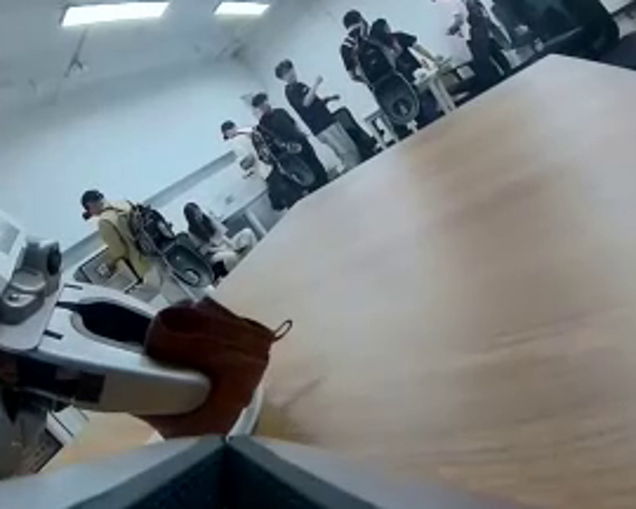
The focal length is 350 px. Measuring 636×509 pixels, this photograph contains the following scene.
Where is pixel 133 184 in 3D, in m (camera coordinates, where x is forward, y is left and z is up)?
(3.289, 1.864, 0.749)

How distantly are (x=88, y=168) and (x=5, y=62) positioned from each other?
1.26 metres

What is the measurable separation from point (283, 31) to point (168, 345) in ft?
19.12

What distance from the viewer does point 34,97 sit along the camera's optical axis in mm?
2637

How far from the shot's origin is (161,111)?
12.625 ft

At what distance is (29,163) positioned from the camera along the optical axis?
252.4 centimetres

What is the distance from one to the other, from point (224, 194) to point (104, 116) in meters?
1.68

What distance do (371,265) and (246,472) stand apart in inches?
12.05

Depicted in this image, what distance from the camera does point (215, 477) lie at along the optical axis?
0.294 ft

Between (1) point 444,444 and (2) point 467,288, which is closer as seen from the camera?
(1) point 444,444

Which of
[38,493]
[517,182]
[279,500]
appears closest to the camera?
[38,493]

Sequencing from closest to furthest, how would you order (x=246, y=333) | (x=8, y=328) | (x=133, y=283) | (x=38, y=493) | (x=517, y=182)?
(x=38, y=493), (x=8, y=328), (x=246, y=333), (x=517, y=182), (x=133, y=283)

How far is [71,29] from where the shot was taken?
2.44 m

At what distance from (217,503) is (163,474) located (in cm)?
2.6

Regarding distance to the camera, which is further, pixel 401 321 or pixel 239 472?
pixel 401 321

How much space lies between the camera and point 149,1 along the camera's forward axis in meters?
2.54

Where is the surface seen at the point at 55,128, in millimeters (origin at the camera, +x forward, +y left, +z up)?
(2804, 2520, 1324)

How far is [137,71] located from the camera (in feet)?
12.34

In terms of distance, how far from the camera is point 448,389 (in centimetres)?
18.2

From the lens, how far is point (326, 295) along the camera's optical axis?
37.8 centimetres

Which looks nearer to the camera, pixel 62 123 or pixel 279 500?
pixel 279 500

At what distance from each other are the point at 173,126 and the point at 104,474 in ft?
14.72

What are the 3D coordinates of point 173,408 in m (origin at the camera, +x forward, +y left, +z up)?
(0.178, 0.079, -0.088)
